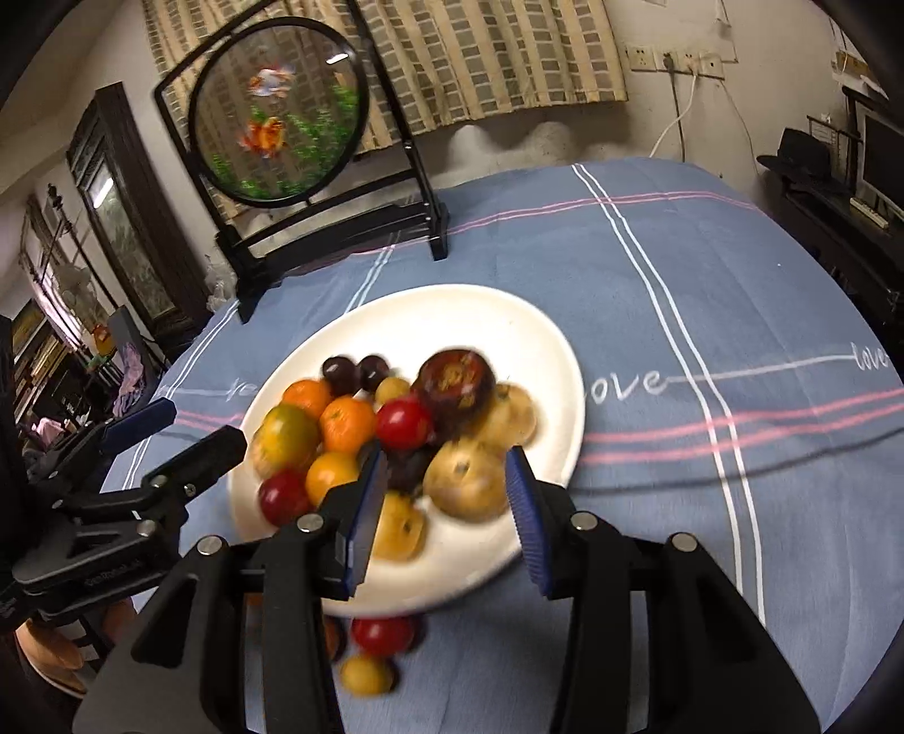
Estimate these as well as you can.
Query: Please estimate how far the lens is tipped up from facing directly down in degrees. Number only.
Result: 47
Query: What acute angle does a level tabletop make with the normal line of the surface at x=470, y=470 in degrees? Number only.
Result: 88
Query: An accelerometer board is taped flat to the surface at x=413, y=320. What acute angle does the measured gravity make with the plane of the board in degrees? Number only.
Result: 60
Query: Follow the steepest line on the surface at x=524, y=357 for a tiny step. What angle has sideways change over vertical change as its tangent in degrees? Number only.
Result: 54
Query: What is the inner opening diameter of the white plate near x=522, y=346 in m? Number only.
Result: 0.248
